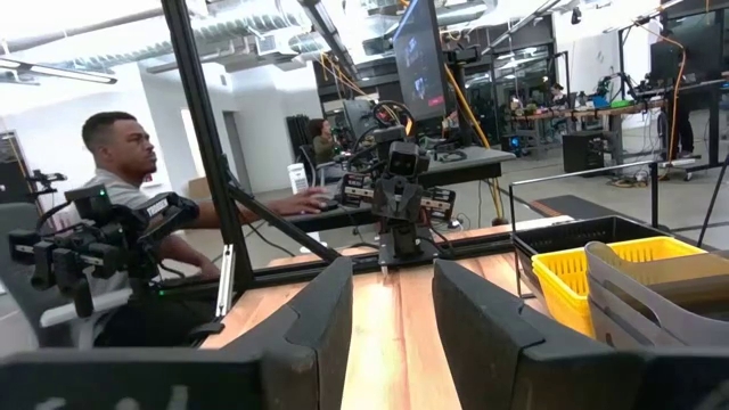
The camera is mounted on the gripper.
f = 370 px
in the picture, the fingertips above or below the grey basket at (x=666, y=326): above
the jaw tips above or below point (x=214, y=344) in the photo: above
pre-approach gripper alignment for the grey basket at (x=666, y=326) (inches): right: 7 / down: 4
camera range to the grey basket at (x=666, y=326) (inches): 9
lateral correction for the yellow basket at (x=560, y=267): right
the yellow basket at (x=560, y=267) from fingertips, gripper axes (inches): right: 9 / down: 6 / forward: 11
